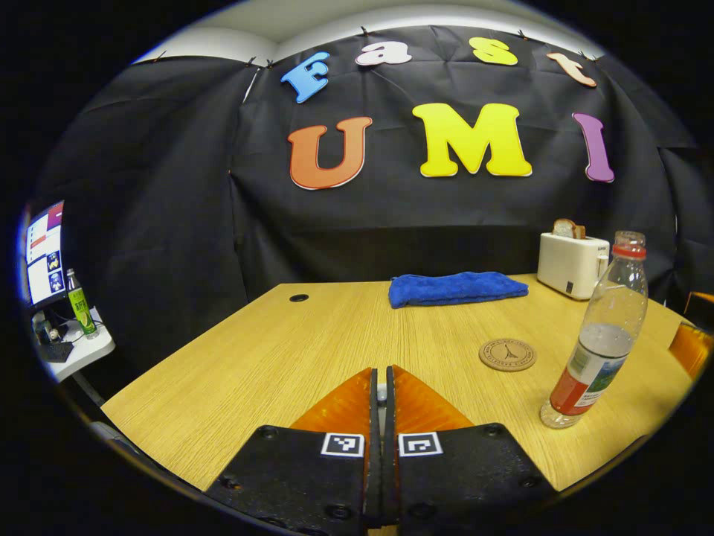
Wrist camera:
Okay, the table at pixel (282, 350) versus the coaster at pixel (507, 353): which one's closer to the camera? The coaster is the nearer one.
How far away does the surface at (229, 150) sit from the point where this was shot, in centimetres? About 74.7 centimetres.
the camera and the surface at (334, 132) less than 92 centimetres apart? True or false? True.
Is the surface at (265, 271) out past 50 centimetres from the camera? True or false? True.
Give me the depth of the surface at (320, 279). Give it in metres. Looks like 0.774 metres.
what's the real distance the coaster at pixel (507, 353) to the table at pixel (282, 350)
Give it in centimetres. Looks like 33.5 centimetres.
